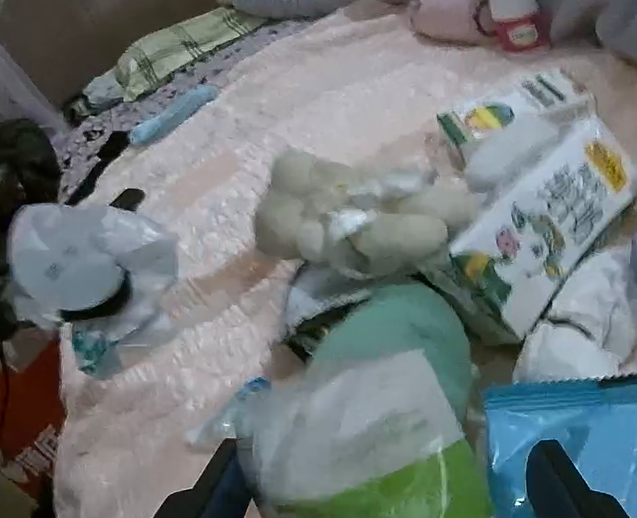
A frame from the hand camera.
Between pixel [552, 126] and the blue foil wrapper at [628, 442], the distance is 0.194 m.
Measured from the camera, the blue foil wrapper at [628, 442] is 0.089 m away.
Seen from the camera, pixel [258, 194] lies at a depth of 0.416 m.
